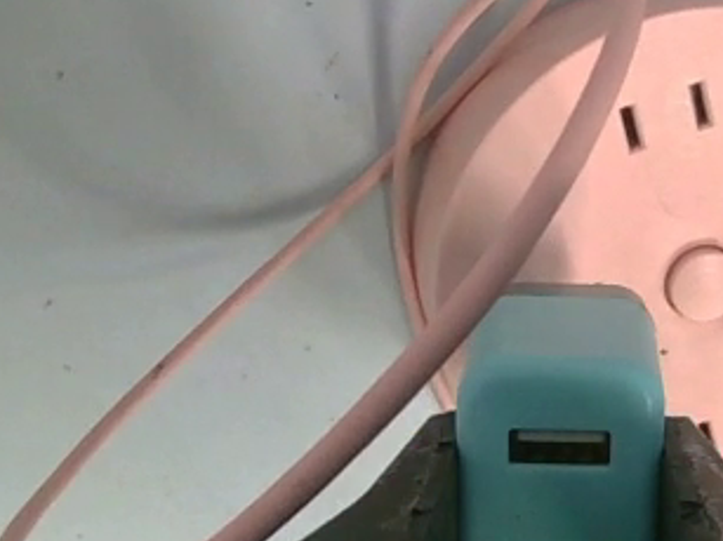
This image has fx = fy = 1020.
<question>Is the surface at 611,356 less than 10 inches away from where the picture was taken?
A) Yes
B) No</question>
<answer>A) Yes</answer>
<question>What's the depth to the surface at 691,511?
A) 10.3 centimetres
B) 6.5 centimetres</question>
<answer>A) 10.3 centimetres</answer>
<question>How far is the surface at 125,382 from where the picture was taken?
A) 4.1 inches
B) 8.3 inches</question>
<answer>B) 8.3 inches</answer>
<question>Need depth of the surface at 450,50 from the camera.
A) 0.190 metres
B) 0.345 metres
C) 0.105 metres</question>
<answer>A) 0.190 metres</answer>
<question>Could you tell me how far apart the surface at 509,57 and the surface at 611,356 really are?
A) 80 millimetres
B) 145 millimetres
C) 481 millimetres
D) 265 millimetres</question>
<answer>A) 80 millimetres</answer>
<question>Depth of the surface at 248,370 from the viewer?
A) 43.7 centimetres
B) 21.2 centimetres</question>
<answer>B) 21.2 centimetres</answer>
